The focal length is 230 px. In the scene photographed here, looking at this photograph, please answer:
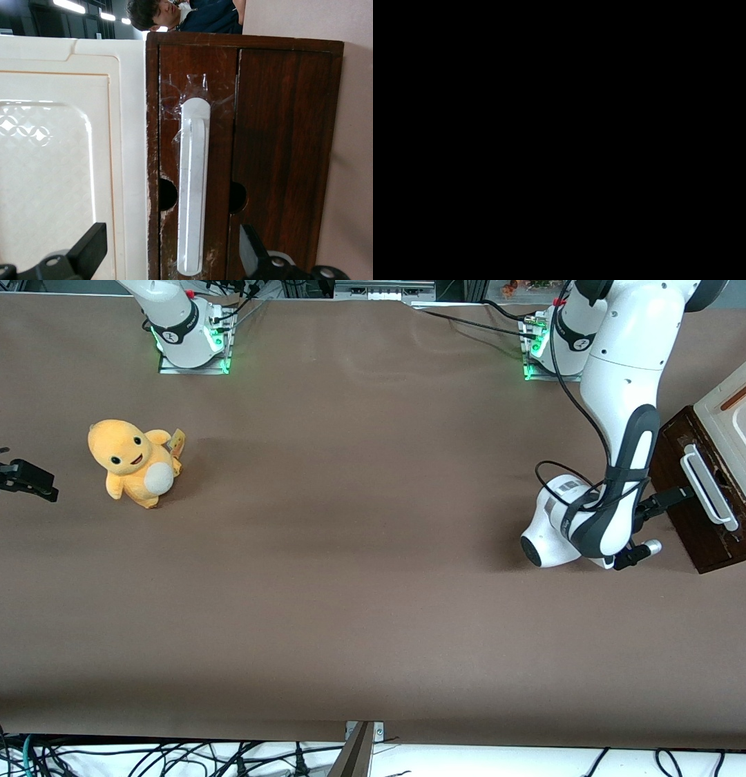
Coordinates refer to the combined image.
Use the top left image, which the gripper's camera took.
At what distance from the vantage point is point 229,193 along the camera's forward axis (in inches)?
10.26

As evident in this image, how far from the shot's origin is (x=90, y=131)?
24.9 centimetres

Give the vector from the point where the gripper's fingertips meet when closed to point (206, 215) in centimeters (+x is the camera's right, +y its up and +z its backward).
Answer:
(3.3, -3.2, -10.0)

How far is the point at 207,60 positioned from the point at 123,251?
24.4 centimetres

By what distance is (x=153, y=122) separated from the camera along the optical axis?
0.786ft

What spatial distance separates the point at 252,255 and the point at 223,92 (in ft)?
0.54

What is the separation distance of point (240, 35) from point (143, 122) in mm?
135

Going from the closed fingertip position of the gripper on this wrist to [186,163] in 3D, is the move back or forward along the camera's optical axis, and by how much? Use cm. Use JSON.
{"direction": "forward", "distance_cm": 8.0}

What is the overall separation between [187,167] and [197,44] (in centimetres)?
12.7

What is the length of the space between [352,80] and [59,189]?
0.34 meters

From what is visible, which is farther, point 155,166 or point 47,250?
point 47,250

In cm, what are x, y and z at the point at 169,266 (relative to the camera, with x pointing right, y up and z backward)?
(-2.3, -15.0, -27.5)

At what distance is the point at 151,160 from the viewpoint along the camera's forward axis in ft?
0.81

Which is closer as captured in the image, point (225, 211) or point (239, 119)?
point (239, 119)

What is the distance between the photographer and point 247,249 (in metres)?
0.13

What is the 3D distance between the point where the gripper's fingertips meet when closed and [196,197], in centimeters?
6.2

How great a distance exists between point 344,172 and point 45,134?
32.6cm

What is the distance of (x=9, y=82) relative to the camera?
23.4 centimetres

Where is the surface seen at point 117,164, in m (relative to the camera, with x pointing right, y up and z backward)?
(-0.080, -0.024, -0.256)

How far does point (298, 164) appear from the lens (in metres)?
0.26

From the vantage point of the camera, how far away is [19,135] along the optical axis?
0.25 m

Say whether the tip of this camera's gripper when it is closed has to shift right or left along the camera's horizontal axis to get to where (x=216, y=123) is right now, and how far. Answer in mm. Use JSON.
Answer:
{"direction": "right", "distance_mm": 42}

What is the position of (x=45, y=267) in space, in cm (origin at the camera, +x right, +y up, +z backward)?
(-6.1, -5.3, -9.6)

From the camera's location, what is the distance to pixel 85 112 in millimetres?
244

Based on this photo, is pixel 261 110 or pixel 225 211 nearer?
pixel 261 110
